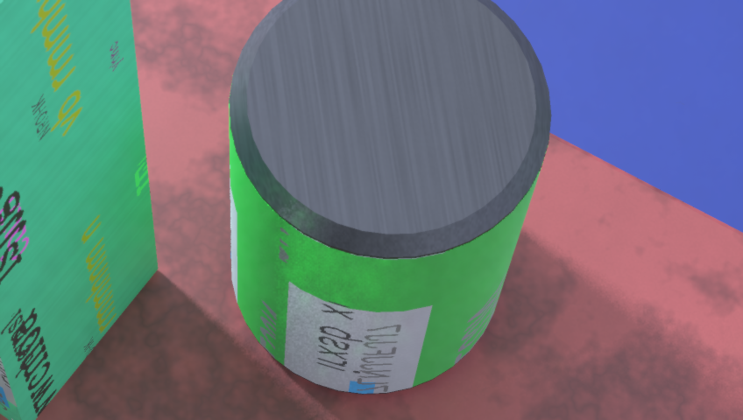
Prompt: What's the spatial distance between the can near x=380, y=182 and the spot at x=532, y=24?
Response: 104.9 cm.

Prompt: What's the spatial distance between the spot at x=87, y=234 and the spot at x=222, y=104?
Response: 10.6 cm.

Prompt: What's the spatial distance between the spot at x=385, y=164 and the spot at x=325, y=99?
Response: 2.1 cm.

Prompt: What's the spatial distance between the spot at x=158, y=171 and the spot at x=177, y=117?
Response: 1.7 cm.

